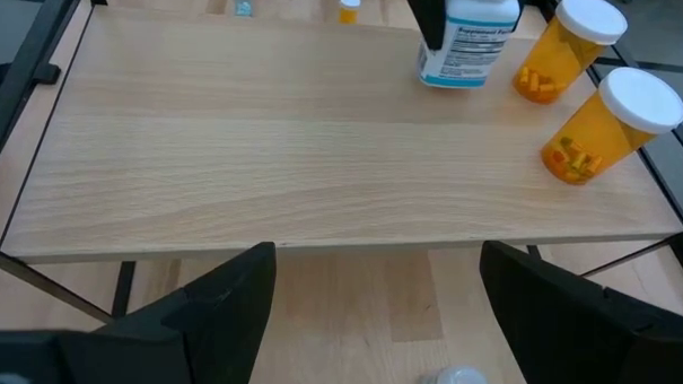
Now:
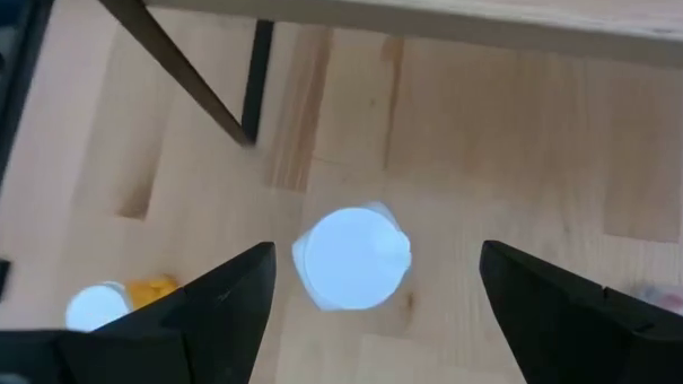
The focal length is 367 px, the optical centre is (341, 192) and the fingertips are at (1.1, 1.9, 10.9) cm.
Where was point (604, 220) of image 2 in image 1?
[391, 332]
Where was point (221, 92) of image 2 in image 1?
[93, 297]
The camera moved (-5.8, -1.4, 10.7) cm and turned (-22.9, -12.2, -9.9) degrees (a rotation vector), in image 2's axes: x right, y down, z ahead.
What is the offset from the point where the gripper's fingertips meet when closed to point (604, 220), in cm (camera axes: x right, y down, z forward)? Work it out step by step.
In image 1: (391, 332)
Lens distortion: small
Corrected for the turn = (391, 332) rotated by (22.9, 12.2, 9.9) degrees = (456, 195)
Disparity in x = 456 − 604 = -148 px
Pixels from centre = 456 − 341 = 115 px
Depth = (focal length × move right − pixels from centre × move ahead) ÷ disparity = (367 × (-5.8) − 115 × 10.7) ÷ (-148) = (-2128.6 − 1230.5) ÷ (-148) = -3359.1 ÷ (-148) = 22.7 cm
Right of the camera ≈ 16.5 cm
Down from the camera ≈ 1.8 cm
Offset = (right, down, depth) − fingertips = (16.5, 1.8, 22.7) − (1.1, 1.9, 10.9) = (15.4, -0.1, 11.8) cm
Is that point where the fingertips would close? no
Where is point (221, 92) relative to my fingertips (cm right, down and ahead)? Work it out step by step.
In image 1: (93, 297)
Lens distortion: small, but the shift is too small to rely on once the turn is undone
Depth ≈ 22.9 cm
Right of the camera = (x − centre x) × depth ÷ focal length = (221 − 341) × 22.9 ÷ 367 = -7.5 cm
Down from the camera = (y − centre y) × depth ÷ focal length = (92 − 192) × 22.9 ÷ 367 = -6.2 cm
Offset = (right, down, depth) − fingertips = (-7.5, -6.2, 22.9) − (1.1, 1.9, 10.9) = (-8.6, -8.1, 12.0) cm
Is that point where the fingertips would close? no
